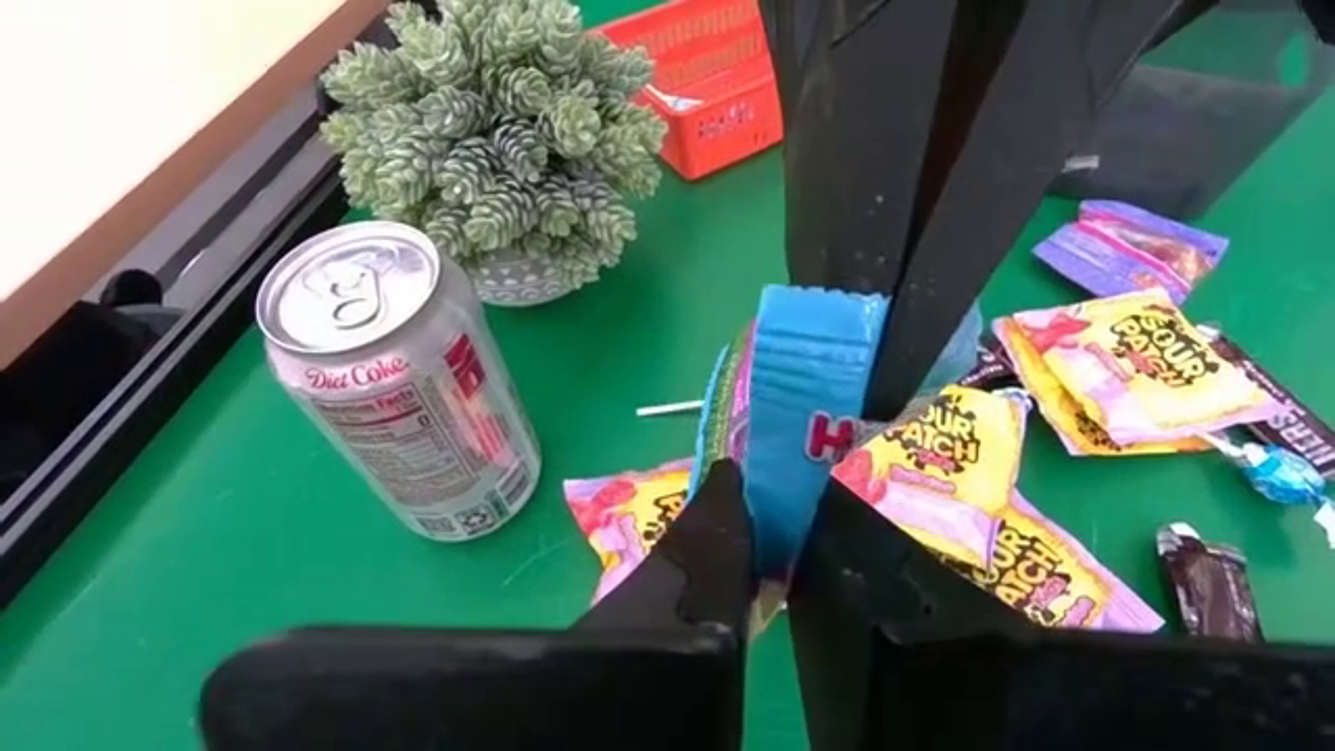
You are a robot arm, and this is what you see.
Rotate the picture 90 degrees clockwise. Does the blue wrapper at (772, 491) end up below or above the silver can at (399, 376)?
Below
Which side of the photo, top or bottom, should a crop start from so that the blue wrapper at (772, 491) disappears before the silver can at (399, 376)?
Bottom
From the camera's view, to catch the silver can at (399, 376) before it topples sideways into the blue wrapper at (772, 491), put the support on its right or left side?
Right
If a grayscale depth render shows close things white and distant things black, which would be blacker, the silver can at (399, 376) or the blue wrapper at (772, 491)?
The silver can
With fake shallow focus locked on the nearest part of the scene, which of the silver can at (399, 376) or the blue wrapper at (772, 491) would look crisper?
The blue wrapper
